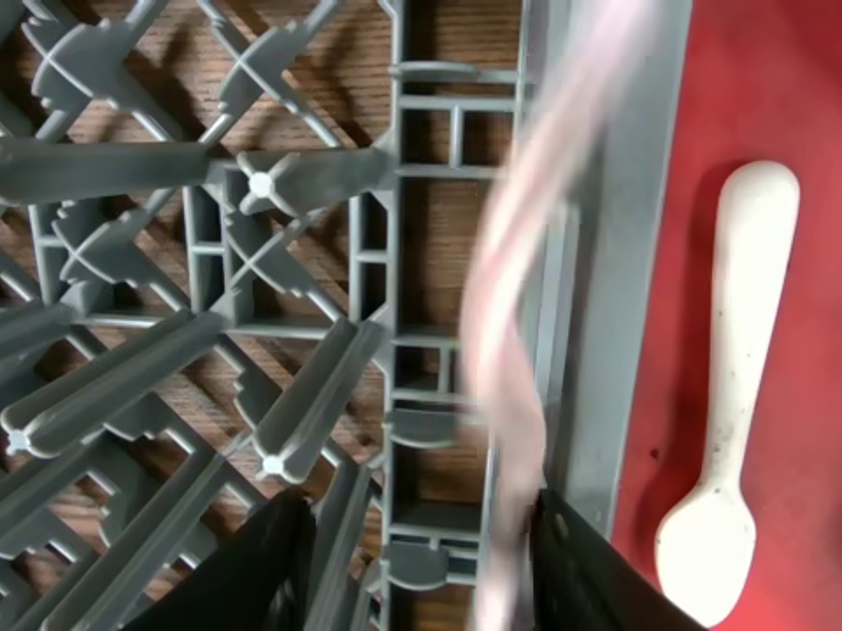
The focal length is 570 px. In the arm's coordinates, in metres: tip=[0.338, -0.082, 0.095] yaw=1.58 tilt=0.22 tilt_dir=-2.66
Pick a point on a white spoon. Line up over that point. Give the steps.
White spoon: pixel (730, 351)
Spot straight below the gripper: (447, 351)
Error right in the picture: about 0.089 m
Error up in the picture: about 0.002 m
Picture right, in the arm's axes = (cos(yaw), sin(yaw)) = (cos(1.58), sin(1.58)) = (-0.009, 1.000)
Picture up, in the arm's axes = (-sin(yaw), cos(yaw)) = (-1.000, -0.009)
Move = error right * picture right + error up * picture up = 0.089 * (-0.009, 1.000) + 0.002 * (-1.000, -0.009) = (-0.003, 0.089) m
Goal = tip + move = (0.338, -0.082) + (-0.003, 0.089) = (0.335, 0.007) m
Length of the move = sqrt((-0.003)^2 + 0.089^2) = 0.089 m
Lined up already (within 0.02 m)? 0.089 >= 0.02, so no
